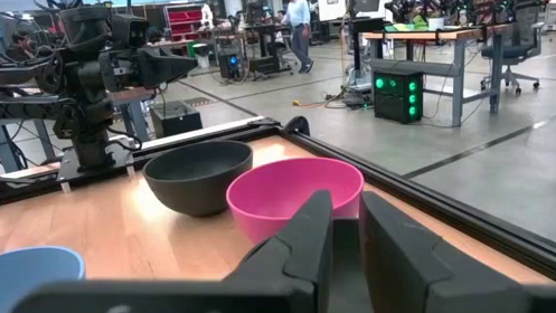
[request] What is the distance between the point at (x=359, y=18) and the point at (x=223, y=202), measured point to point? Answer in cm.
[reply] 425.1 cm.
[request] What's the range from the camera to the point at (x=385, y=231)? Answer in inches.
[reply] 3.1 in.
